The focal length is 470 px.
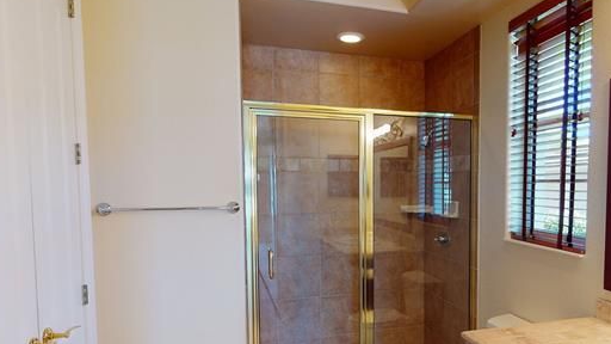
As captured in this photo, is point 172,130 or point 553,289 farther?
point 172,130

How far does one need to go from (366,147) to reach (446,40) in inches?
35.9

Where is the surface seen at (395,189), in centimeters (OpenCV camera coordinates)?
(61, 12, 299)

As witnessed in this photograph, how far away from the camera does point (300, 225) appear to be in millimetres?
3005

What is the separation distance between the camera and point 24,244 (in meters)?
1.72

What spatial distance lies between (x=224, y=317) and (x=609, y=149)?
195cm

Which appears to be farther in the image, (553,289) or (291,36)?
(291,36)

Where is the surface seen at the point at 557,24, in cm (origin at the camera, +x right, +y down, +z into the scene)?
(118, -69, 204)

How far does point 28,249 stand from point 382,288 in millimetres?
1972

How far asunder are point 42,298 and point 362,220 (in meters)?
1.68

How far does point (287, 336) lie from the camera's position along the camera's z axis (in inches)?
122

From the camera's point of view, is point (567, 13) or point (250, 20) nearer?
point (567, 13)

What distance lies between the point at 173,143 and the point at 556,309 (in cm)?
196

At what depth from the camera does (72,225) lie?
212 cm

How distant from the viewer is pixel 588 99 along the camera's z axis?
5.93 ft

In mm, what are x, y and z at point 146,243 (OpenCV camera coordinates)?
(-701, 343, 2374)

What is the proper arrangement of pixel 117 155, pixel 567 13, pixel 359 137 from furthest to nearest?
pixel 359 137 → pixel 117 155 → pixel 567 13

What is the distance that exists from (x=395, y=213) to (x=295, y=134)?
0.81 metres

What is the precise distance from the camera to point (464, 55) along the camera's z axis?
291 centimetres

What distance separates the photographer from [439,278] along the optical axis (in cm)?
304

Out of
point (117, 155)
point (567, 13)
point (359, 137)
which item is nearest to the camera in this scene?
point (567, 13)

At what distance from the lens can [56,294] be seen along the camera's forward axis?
75.9 inches

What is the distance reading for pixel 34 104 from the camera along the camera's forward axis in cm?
186
